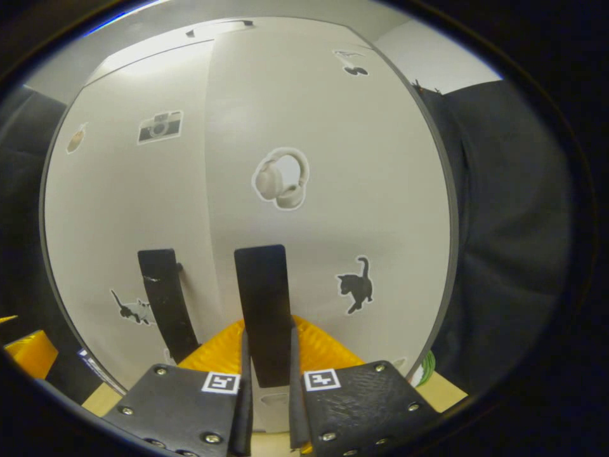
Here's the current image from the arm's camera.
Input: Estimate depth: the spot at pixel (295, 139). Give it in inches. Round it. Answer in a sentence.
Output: The spot at pixel (295, 139) lies at roughly 6 in from the camera.
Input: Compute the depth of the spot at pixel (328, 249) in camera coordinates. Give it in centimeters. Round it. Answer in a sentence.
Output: The spot at pixel (328, 249) lies at roughly 16 cm from the camera.
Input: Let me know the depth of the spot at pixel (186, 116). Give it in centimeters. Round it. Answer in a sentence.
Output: From the viewpoint of this photo, the spot at pixel (186, 116) is 13 cm away.
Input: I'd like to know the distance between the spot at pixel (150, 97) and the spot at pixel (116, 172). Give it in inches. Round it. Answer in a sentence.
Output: The real-world distance between the spot at pixel (150, 97) and the spot at pixel (116, 172) is approximately 4 in.
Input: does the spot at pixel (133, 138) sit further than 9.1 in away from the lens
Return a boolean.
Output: false
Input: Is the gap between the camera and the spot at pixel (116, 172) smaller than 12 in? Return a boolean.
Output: true
